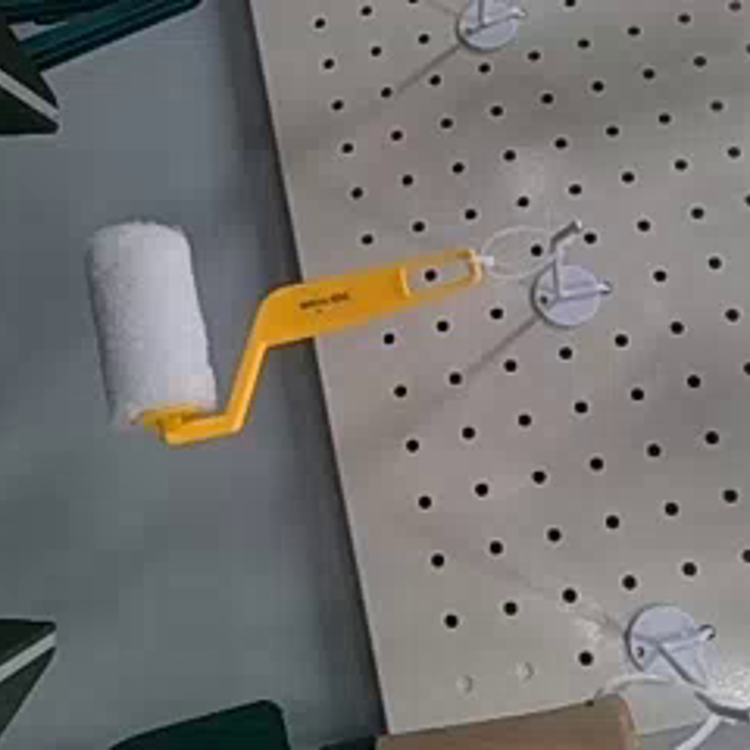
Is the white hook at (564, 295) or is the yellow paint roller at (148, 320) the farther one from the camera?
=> Farther: the white hook
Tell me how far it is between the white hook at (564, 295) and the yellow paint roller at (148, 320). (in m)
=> About 0.206 m apart.
